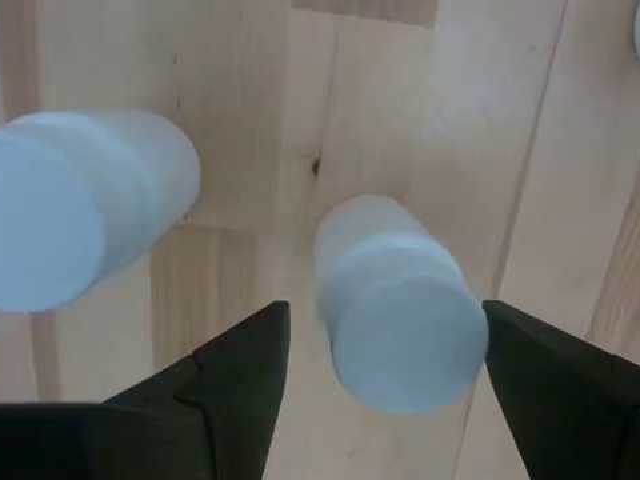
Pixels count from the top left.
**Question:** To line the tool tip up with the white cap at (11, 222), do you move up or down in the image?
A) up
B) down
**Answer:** A) up

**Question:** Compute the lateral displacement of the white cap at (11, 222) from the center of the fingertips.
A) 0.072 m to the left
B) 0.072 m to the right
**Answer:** A) 0.072 m to the left

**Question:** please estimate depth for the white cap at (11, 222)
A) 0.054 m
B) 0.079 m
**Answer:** B) 0.079 m

